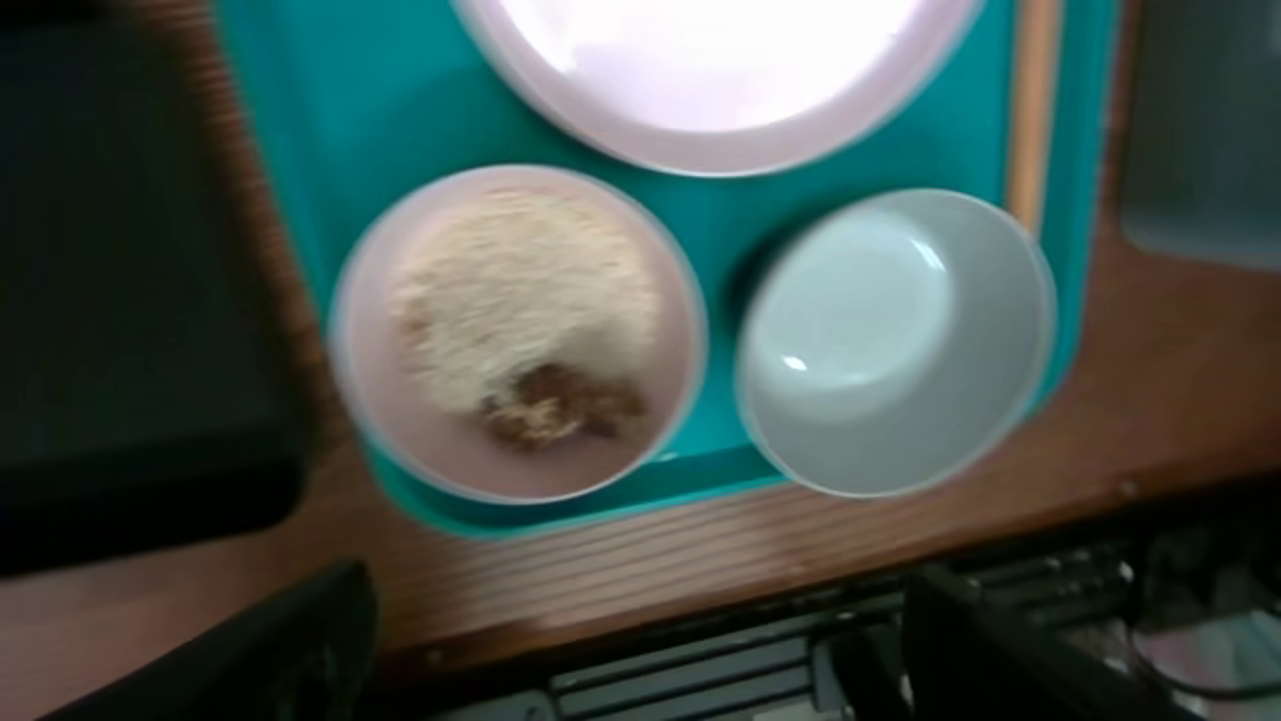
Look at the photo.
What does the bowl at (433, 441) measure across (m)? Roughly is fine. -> 0.12
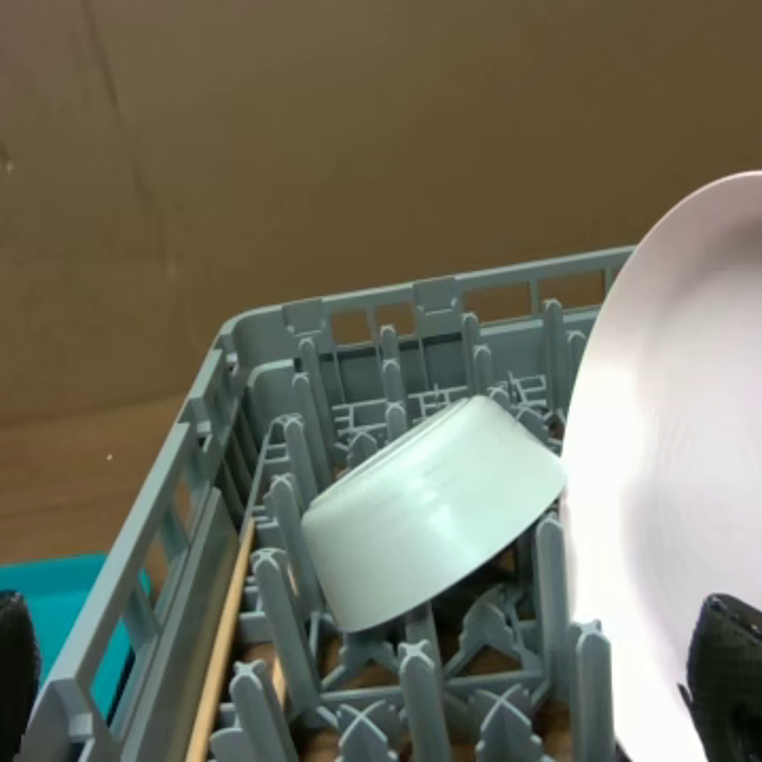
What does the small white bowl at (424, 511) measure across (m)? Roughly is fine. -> 0.05
